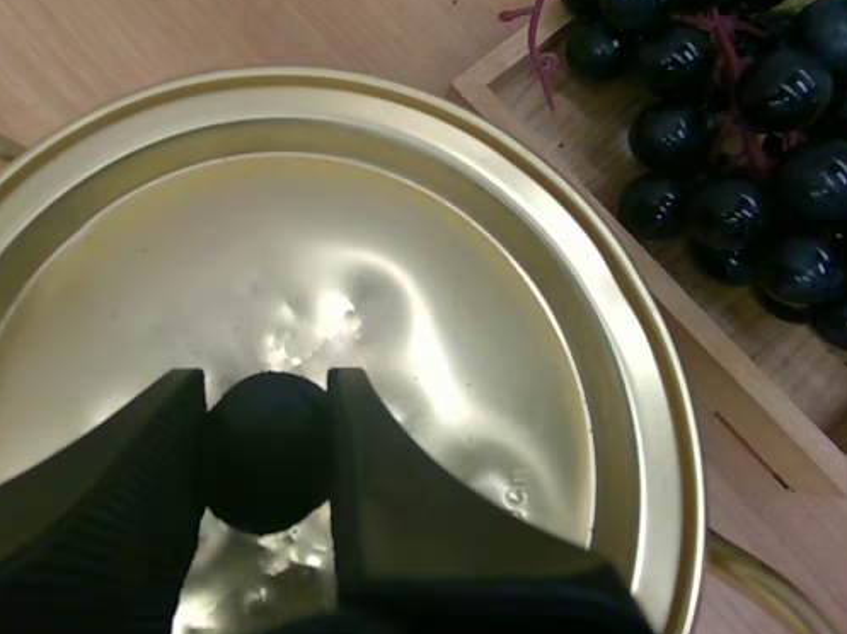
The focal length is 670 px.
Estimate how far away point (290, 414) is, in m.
0.116
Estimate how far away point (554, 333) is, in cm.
14.3
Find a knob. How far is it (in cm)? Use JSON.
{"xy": [266, 447], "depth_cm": 11.4}
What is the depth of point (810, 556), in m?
0.195
